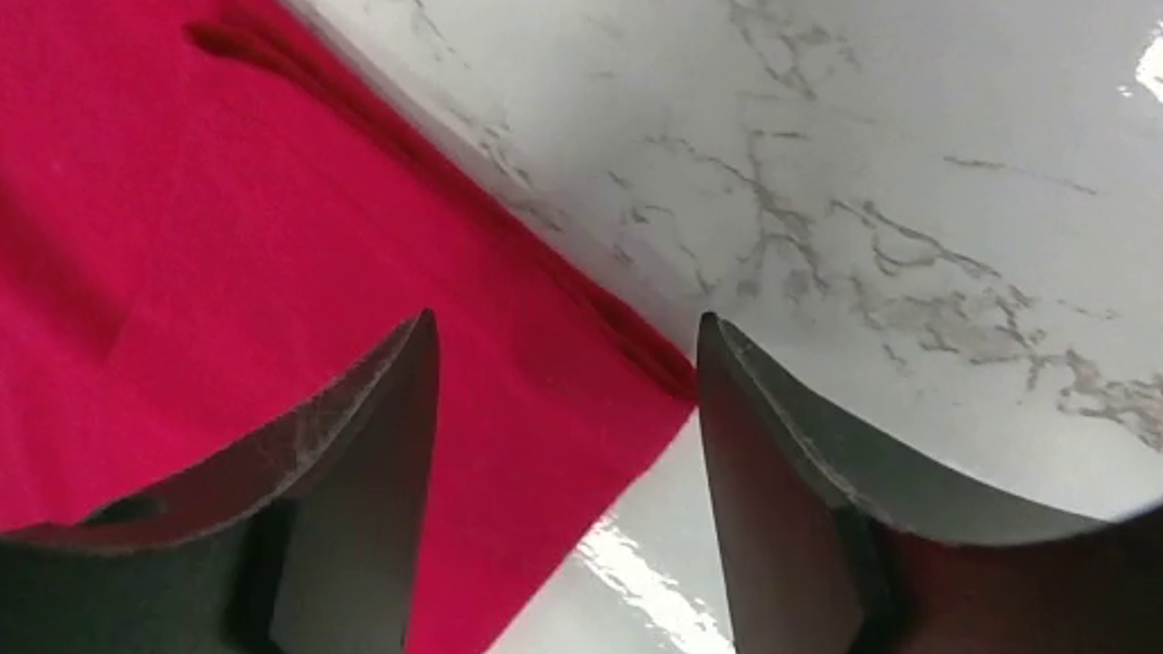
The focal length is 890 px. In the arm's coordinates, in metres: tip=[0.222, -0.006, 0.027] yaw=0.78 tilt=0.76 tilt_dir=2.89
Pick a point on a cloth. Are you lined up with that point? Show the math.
Cloth: pixel (145, 216)
Going straight down, the gripper lands at: (609, 308)
Offset right in the picture ≈ -0.115 m
Offset up in the picture ≈ 0.008 m
Picture right, in the arm's axes = (cos(yaw), sin(yaw)) = (cos(0.78), sin(0.78)) = (0.711, 0.703)
Picture up, in the arm's axes = (-sin(yaw), cos(yaw)) = (-0.703, 0.711)
Move = offset right × picture right + offset up × picture up = -0.115 × (0.711, 0.703) + 0.008 × (-0.703, 0.711) = (-0.087, -0.075) m
New position = tip + move = (0.222, -0.006) + (-0.087, -0.075) = (0.135, -0.081) m
Distance to move = √((-0.087)² + (-0.075)²) = 0.115 m
Lined up (within 0.02 m)? 0.115 ≥ 0.02, so no
